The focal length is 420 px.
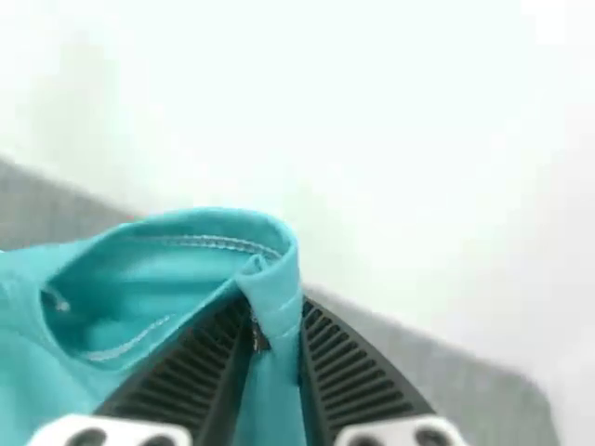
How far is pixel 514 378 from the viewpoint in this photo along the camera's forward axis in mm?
553

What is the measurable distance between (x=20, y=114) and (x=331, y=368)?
44.1cm

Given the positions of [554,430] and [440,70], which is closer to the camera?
[440,70]

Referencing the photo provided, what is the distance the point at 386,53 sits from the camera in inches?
14.02

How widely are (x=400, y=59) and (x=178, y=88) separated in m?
0.201

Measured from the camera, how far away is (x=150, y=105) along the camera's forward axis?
0.399 meters

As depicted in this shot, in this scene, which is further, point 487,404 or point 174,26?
point 487,404

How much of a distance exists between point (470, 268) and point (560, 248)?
94 millimetres

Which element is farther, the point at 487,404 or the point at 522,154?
the point at 487,404

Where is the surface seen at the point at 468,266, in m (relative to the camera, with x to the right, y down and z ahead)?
(0.187, 0.050, 0.486)

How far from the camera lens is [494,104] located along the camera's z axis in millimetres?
374

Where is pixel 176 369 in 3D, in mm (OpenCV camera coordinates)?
(-28, 32, 91)

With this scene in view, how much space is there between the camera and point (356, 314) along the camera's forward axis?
0.502 metres

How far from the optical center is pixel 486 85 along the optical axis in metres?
0.365

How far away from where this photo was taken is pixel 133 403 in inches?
3.22

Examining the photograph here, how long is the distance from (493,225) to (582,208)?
0.086 meters

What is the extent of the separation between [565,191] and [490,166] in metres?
0.083

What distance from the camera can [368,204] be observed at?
0.449m

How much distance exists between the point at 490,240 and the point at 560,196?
3.15 inches

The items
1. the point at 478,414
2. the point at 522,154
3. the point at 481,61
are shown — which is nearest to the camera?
the point at 481,61

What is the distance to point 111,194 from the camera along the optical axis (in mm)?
452

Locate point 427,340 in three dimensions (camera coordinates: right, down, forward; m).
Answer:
(0.151, 0.147, 0.528)

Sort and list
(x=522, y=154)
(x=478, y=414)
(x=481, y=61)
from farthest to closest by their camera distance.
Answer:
(x=478, y=414) → (x=522, y=154) → (x=481, y=61)
